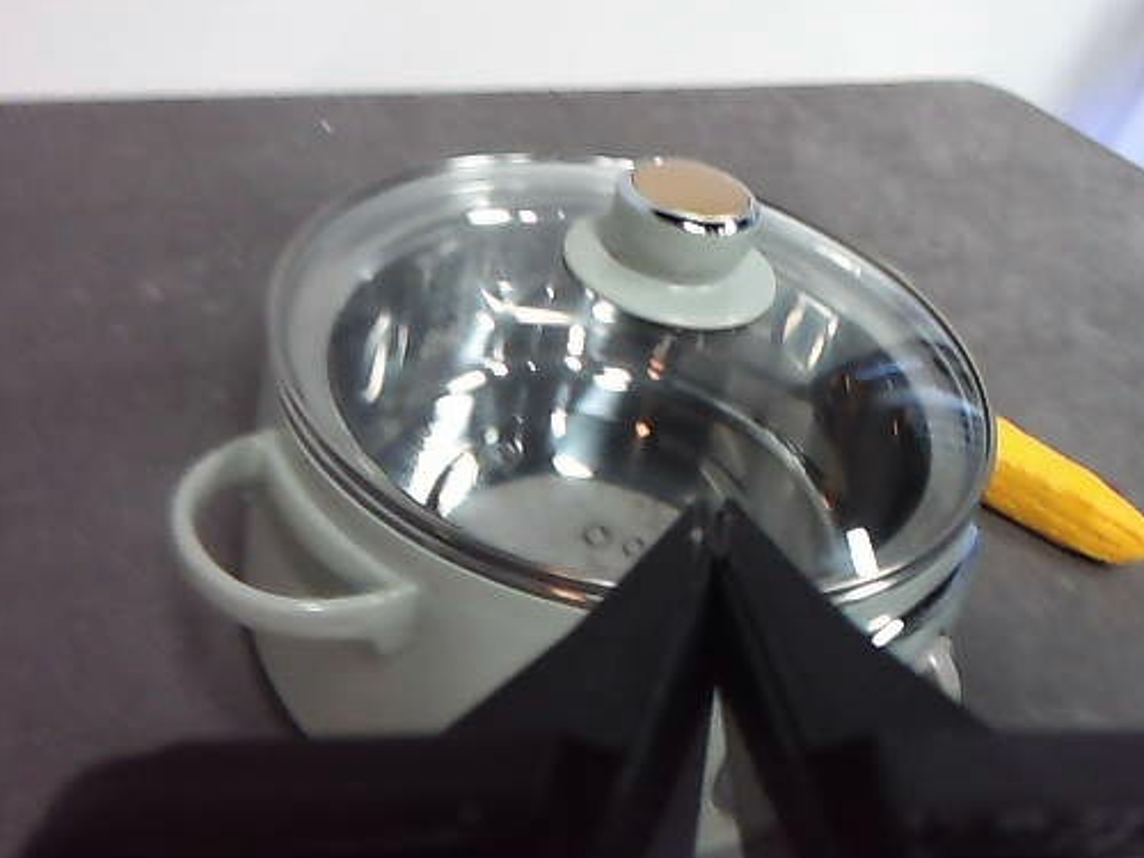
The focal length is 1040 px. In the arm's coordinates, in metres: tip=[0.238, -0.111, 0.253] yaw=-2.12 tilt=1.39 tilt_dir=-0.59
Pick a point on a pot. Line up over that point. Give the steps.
Pot: at (401, 655)
Spot straight below the gripper: below the image
Offset right in the image ~ -0.052 m
Offset up in the image ~ 0.099 m
Image right, in the arm's axes = (cos(yaw), sin(yaw)) = (cos(-2.12), sin(-2.12)) = (-0.522, -0.853)
Image up, in the arm's axes = (-sin(yaw), cos(yaw)) = (0.853, -0.522)
Move = offset right * image right + offset up * image up = -0.052 * (-0.522, -0.853) + 0.099 * (0.853, -0.522) = (0.112, -0.007) m
Target = tip + move = (0.238, -0.111) + (0.112, -0.007) = (0.350, -0.118) m
Distance to move = sqrt(0.112**2 + (-0.007)**2) = 0.112 m
Already lined up (within 0.02 m)? 0.112 >= 0.02, so no
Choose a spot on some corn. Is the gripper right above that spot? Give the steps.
Corn: at (1067, 497)
Spot straight below the gripper: below the image
Offset right in the image ~ 0.222 m
Offset up in the image ~ 0.300 m
Image right, in the arm's axes = (cos(yaw), sin(yaw)) = (cos(-2.12), sin(-2.12)) = (-0.522, -0.853)
Image up, in the arm's axes = (-sin(yaw), cos(yaw)) = (0.853, -0.522)
Move = offset right * image right + offset up * image up = 0.222 * (-0.522, -0.853) + 0.300 * (0.853, -0.522) = (0.140, -0.346) m
Target = tip + move = (0.238, -0.111) + (0.140, -0.346) = (0.378, -0.457) m
Distance to move = sqrt(0.140**2 + (-0.346)**2) = 0.373 m
Lined up (within 0.02 m)? 0.373 >= 0.02, so no
